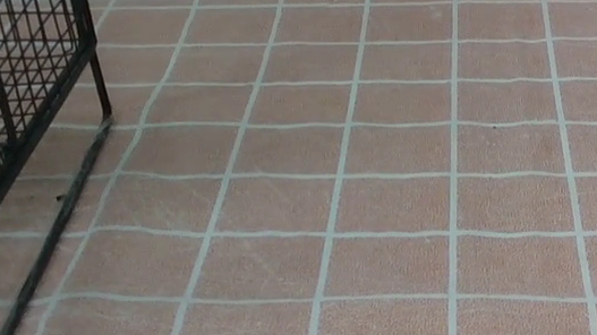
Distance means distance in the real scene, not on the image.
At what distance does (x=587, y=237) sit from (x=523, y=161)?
0.068 metres

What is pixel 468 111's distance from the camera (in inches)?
22.23

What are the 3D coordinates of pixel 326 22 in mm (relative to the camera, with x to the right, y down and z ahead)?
(19, -95, 671)

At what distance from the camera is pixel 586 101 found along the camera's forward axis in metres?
0.562

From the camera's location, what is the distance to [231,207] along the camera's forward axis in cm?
51.2

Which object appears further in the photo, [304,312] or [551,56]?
[551,56]

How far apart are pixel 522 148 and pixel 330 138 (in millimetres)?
103

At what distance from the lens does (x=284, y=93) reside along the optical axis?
60.0 centimetres

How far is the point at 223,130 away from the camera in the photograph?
572 millimetres

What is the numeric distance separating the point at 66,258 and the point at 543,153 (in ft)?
0.797

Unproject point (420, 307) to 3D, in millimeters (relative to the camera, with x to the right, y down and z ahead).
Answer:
(53, 60, 439)

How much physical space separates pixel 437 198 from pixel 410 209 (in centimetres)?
1.7

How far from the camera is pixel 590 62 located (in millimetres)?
598

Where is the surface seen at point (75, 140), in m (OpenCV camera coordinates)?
(-0.121, -0.015, 0.570)

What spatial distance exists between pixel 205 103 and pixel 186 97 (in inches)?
0.62

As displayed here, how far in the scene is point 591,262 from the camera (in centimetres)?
45.2

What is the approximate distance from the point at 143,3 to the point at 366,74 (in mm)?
191

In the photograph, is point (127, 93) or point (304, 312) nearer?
point (304, 312)

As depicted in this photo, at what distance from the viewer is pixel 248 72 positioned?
624 millimetres

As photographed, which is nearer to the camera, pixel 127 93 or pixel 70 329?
pixel 70 329

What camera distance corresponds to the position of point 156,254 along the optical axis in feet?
1.599
